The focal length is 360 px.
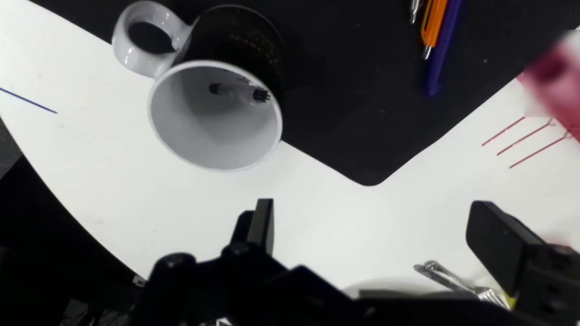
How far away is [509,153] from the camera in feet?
1.24

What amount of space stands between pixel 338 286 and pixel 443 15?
1.422 ft

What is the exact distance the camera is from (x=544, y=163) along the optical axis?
1.267 feet

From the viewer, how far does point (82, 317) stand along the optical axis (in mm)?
2089

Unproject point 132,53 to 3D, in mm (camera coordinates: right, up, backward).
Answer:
(-97, 68, -224)

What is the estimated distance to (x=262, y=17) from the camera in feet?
0.95

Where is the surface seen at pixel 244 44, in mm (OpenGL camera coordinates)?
(-30, 79, -238)

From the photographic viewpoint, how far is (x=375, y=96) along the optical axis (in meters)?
0.33

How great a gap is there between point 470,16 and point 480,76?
5.9 cm

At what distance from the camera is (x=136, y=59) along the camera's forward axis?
226 mm

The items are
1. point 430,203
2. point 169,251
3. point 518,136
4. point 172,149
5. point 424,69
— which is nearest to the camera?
point 172,149

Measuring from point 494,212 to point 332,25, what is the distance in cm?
20.7

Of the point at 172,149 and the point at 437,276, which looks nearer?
the point at 172,149

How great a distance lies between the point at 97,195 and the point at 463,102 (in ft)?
1.39

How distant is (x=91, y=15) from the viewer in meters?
0.29

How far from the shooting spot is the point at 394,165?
0.39 metres

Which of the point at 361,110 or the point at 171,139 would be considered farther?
the point at 361,110

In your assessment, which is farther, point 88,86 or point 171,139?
point 88,86

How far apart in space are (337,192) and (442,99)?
0.522 ft

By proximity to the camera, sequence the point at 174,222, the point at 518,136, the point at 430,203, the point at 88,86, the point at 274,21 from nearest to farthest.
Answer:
the point at 274,21 < the point at 88,86 < the point at 518,136 < the point at 430,203 < the point at 174,222

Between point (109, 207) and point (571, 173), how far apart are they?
551mm

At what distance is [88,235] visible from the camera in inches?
45.30

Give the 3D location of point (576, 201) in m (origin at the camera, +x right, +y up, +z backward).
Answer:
(0.350, -0.047, -0.426)
